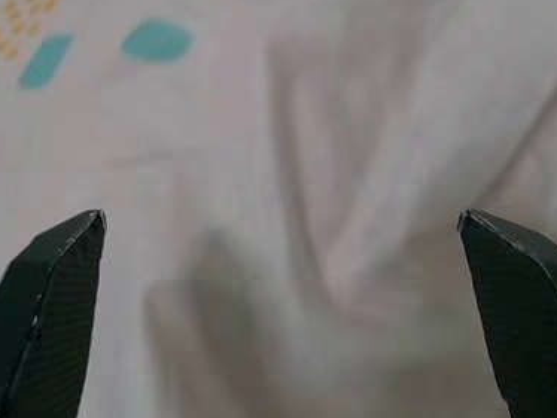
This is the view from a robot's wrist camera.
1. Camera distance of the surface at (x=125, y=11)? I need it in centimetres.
18.8cm
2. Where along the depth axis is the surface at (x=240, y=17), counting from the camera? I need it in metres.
0.168m
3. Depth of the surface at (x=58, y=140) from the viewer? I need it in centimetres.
17.7cm
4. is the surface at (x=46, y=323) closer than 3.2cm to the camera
No
